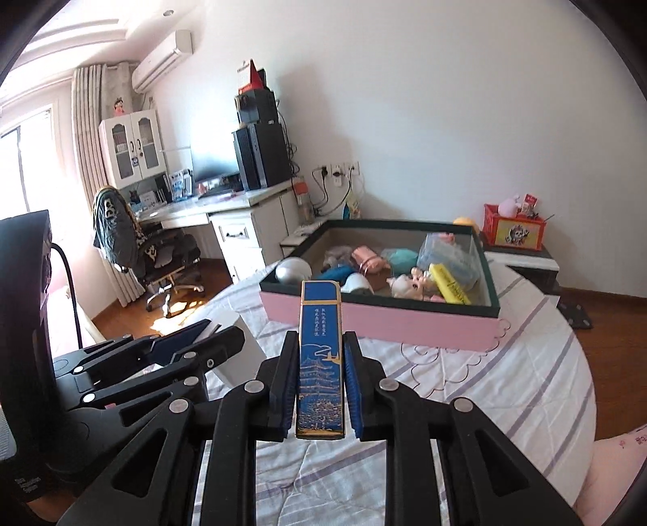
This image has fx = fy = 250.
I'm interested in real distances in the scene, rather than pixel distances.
Between the spot at [434, 111] and the spot at [290, 177], the distance is 0.937 m.
The distance from the camera to the spot at [373, 142] is 1.225 m.
From the camera's viewpoint, the closer of the spot at [288, 296] and the spot at [290, 177] is the spot at [288, 296].
The segment joining the spot at [288, 296] and the spot at [472, 90] has a length of 1.411 m.
